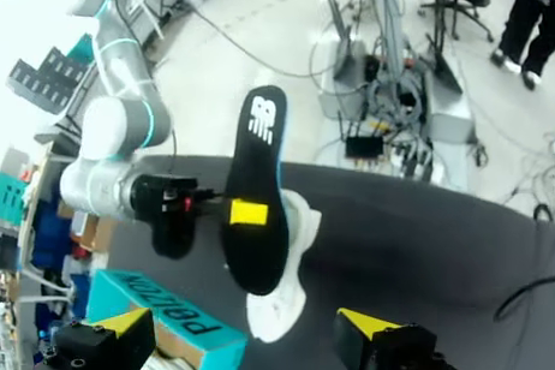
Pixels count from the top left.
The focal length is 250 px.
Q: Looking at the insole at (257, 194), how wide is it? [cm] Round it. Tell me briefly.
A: Around 7 cm across.
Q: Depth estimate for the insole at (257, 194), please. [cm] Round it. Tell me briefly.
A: 29 cm or so.
